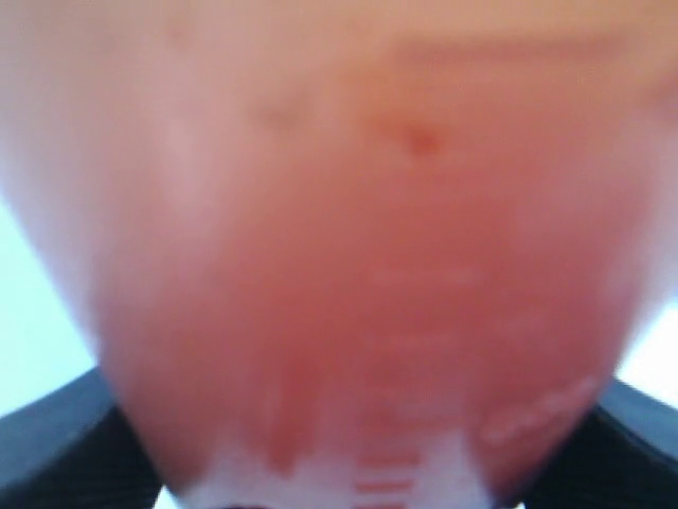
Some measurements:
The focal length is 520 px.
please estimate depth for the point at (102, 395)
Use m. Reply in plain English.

Along the camera's viewing axis, the point at (102, 395) is 0.081 meters out.

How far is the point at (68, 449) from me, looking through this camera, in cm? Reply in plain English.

Measured from the camera, the point at (68, 449) is 6.8 centimeters away.

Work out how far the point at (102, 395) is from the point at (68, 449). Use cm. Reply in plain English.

distance from the point at (102, 395) to the point at (68, 449) is roughly 1.4 centimeters

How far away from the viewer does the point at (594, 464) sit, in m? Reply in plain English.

From the viewpoint of this photo, the point at (594, 464) is 0.079 meters away.

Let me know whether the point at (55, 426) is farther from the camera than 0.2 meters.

no

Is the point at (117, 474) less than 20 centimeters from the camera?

yes

